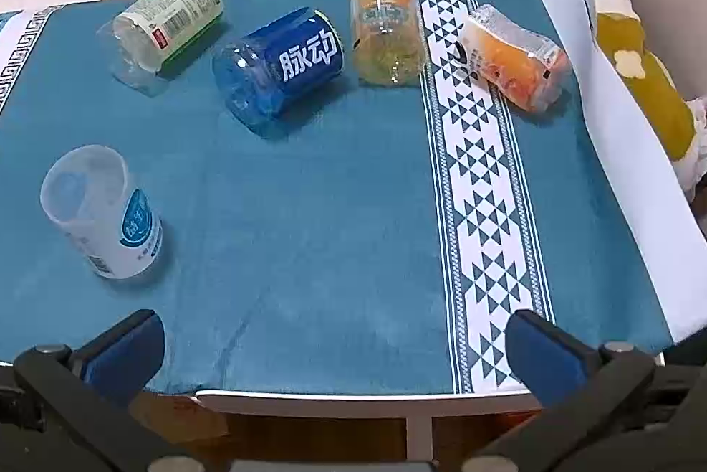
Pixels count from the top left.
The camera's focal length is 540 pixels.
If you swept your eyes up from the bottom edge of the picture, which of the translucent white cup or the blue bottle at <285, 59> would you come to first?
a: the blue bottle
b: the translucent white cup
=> b
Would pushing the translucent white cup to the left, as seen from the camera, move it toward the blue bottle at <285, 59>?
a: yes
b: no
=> b
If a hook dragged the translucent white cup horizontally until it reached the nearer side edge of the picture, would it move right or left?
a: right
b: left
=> b
